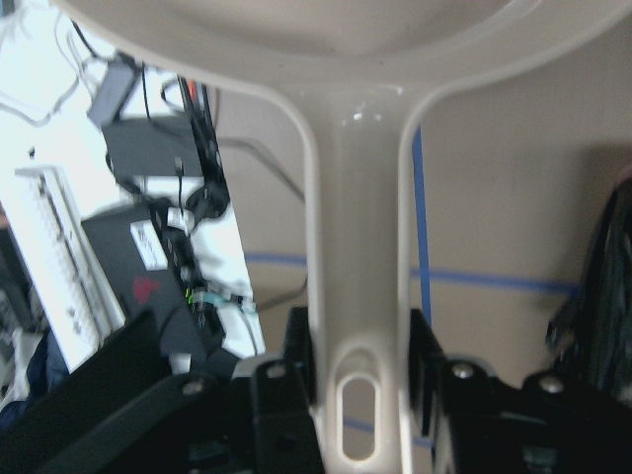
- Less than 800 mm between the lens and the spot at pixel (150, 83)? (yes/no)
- Yes.
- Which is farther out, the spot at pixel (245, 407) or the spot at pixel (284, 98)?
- Looks like the spot at pixel (284, 98).
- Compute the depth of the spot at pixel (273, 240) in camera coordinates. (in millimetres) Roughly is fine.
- Close to 551 mm.
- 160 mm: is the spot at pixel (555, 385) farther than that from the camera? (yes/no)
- No.
